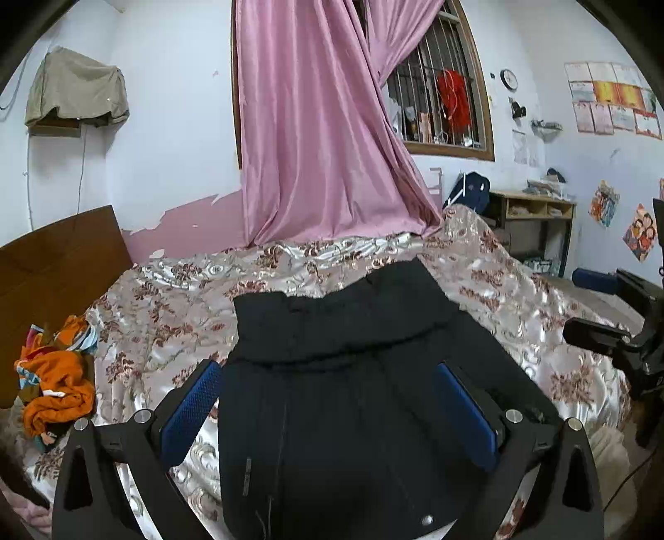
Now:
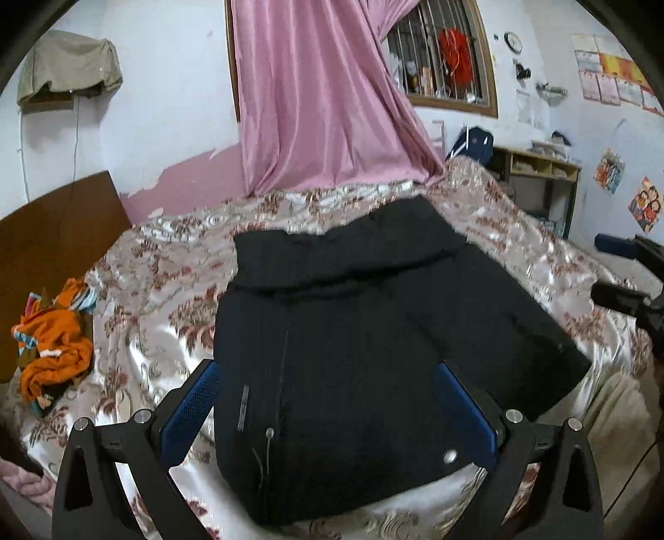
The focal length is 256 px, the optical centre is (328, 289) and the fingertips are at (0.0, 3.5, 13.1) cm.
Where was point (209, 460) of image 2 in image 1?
[217, 518]
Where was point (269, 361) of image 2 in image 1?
[269, 434]
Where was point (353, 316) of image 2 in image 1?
[347, 392]
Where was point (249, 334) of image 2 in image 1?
[250, 407]
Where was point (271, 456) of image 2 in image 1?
[272, 520]
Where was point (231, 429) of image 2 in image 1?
[236, 495]
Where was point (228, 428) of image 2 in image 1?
[234, 494]
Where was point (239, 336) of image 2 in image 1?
[241, 407]
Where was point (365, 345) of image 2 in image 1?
[357, 422]
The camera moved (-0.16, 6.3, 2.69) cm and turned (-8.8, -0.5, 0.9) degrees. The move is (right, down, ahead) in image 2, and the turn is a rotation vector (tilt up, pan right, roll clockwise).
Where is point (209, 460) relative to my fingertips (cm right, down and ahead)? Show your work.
Same point in image 1: (217, 518)
Lens distortion: too large to triangulate
Depth ≈ 20.6 cm
Right of the camera ≈ -12.6 cm
Down from the camera ≈ 18.2 cm
Offset = (right, down, depth) - fingertips = (-12.6, 18.2, 20.6) - (0.0, 3.5, 13.1) = (-12.6, 14.7, 7.5) cm
Between the fingers? no
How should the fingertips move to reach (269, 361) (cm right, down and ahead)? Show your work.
Same point in image 1: (269, 434)
Lens distortion: too large to triangulate
Depth ≈ 30.6 cm
Right of the camera ≈ -7.3 cm
Down from the camera ≈ 9.0 cm
Offset = (right, down, depth) - fingertips = (-7.3, 9.0, 30.6) - (0.0, 3.5, 13.1) = (-7.3, 5.5, 17.5) cm
Between the fingers? no
